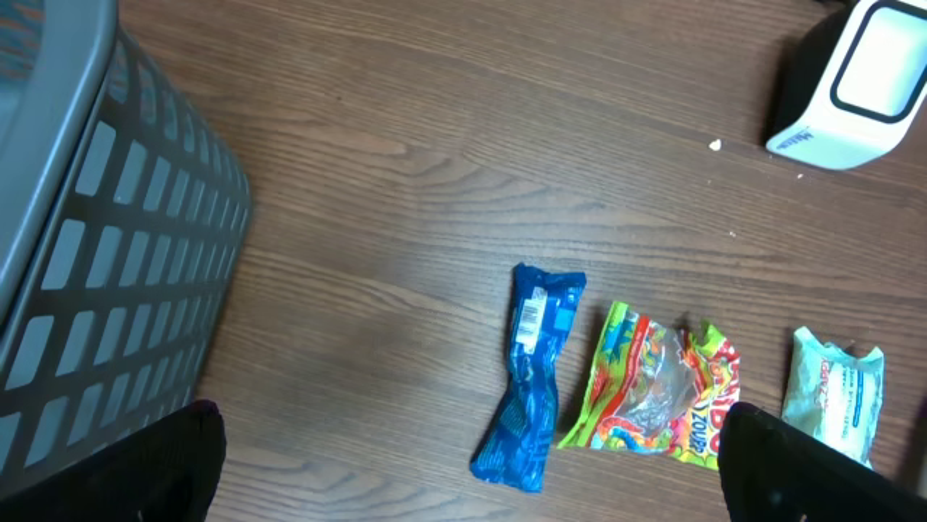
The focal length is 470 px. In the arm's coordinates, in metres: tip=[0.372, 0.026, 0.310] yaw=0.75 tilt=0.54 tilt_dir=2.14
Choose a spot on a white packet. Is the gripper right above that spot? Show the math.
White packet: pixel (832, 406)
Where the gripper would land: (424, 326)
Gap right in the image ≈ 0.345 m
Gap up in the image ≈ -0.063 m
Image right, in the arm's axes = (cos(yaw), sin(yaw)) = (cos(0.75), sin(0.75)) = (0.732, 0.682)
Image up, in the arm's axes = (-sin(yaw), cos(yaw)) = (-0.682, 0.732)
Move = gap right × image right + gap up × image up = 0.345 × (0.732, 0.682) + (-0.063) × (-0.682, 0.732) = (0.296, 0.189) m
Goal = tip + move = (0.372, 0.026) + (0.296, 0.189) = (0.668, 0.215) m
Length of the move = √(0.296² + 0.189²) = 0.351 m
Lined up (within 0.02 m)? 0.351 ≥ 0.02, so no
